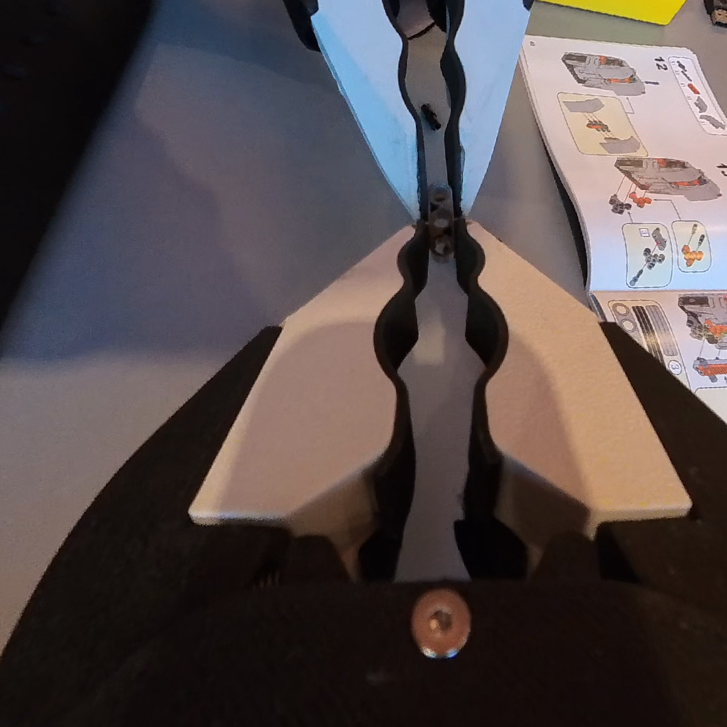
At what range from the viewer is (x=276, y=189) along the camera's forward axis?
224 millimetres

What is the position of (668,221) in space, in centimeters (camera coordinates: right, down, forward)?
(14.3, -6.6, 20.8)

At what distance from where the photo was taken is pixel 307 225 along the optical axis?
0.714ft

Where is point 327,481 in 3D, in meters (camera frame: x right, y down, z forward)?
(-0.004, 0.015, 0.074)

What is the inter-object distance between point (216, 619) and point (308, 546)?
12 mm

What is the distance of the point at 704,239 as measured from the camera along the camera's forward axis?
20.6 cm

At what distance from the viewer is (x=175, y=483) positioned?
0.077 metres

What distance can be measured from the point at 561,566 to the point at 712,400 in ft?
0.574

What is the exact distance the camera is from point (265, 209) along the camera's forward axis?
0.721 feet

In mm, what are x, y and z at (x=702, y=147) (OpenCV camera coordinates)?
(190, -120, 238)

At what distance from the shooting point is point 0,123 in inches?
7.99

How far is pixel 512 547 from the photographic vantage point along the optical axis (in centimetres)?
17.8

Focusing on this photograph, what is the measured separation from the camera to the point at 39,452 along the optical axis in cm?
18.5

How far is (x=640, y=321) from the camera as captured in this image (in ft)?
0.649
